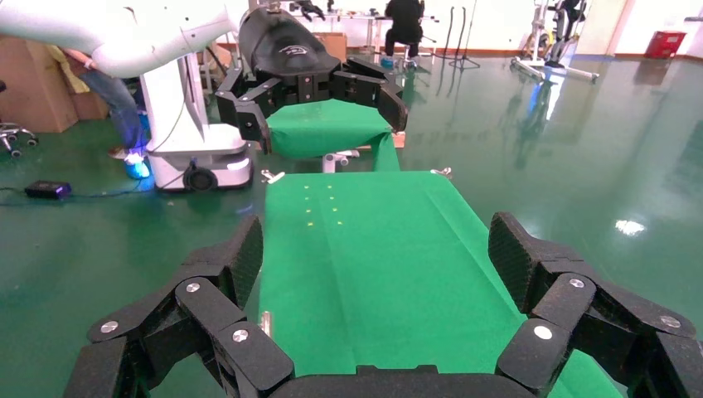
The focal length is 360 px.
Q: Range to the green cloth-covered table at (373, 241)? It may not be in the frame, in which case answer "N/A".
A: Approximately 85.4 cm.
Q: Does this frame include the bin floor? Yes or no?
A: No.
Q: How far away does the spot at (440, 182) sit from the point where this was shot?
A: The depth is 107.3 cm.
